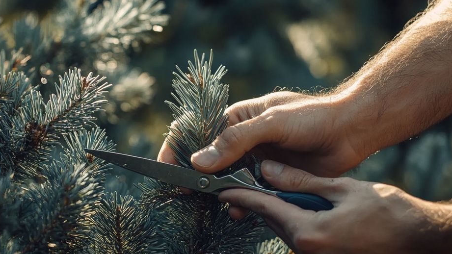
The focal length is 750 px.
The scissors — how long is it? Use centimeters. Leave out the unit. 20.0
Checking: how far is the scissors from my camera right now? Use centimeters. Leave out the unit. 58.4
